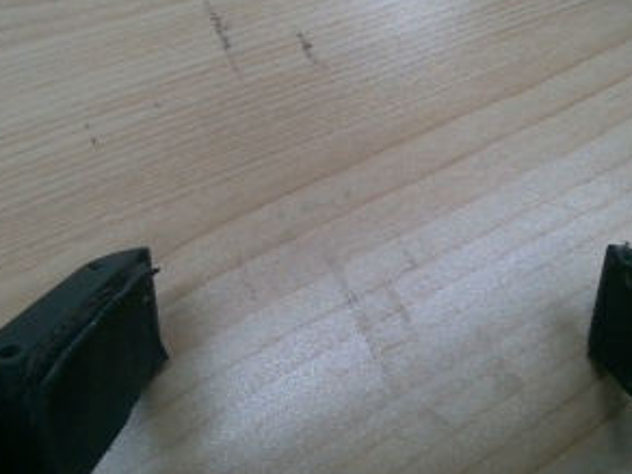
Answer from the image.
Distance of the surface at <275, 150> relative to the surface at <200, 338>?
a) 11.0 cm
b) 5.1 cm
c) 23.5 cm
d) 2.4 cm
Answer: b
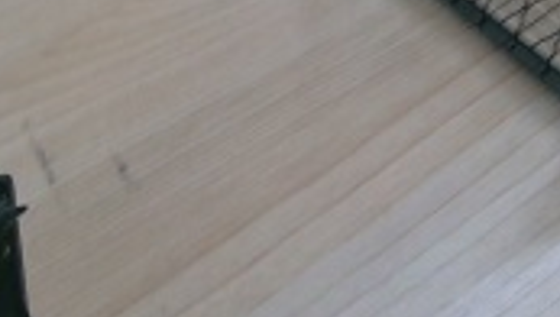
Distance of the surface at <69, 143> relative to the surface at <302, 108>?
a) 3.1 cm
b) 4.9 cm
c) 7.8 cm
Answer: c
